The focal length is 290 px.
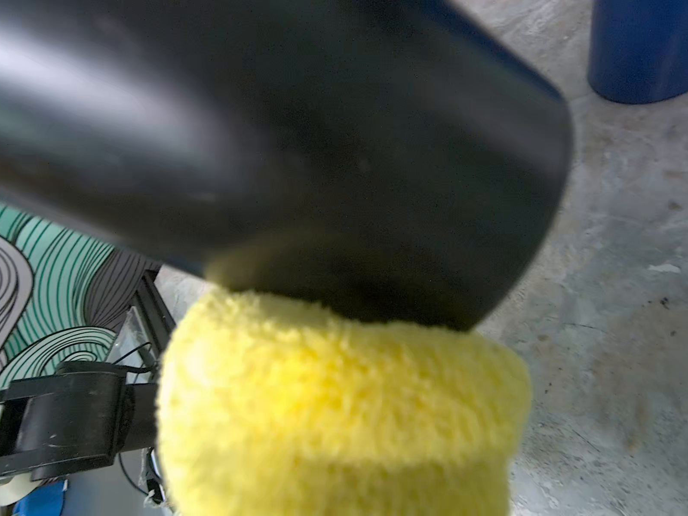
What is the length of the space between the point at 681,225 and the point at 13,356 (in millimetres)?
826

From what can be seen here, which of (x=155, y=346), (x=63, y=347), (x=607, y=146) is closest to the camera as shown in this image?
(x=607, y=146)

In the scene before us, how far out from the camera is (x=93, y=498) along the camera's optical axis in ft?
1.495

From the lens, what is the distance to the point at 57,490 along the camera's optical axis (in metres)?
0.513

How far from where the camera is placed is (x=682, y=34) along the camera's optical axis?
0.448ft

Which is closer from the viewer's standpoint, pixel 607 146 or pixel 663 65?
pixel 663 65

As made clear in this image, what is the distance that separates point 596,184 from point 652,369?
102 mm

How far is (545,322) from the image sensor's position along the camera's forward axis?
17.7cm

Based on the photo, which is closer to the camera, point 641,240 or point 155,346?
point 641,240

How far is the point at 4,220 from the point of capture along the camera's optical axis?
42.9cm

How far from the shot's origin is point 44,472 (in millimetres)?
240

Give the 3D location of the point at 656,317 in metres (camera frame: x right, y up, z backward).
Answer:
(0.163, -0.029, -0.150)

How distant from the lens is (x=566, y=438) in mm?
158

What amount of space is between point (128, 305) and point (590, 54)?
2.424 feet

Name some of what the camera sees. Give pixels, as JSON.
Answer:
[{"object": "thermos", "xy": [283, 133]}, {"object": "cloth", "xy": [342, 401]}]

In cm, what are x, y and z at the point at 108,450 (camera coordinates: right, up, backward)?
(-22.0, -16.8, -27.3)

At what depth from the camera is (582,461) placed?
15.2cm

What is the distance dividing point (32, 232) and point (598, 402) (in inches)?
27.46
